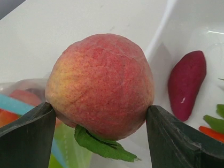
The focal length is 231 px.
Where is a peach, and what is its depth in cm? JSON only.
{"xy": [101, 85], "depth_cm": 12.6}
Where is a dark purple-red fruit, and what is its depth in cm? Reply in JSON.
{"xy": [186, 83], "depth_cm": 34.8}
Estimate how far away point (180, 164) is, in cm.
8.5
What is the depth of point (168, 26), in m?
0.292
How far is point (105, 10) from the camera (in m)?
0.525
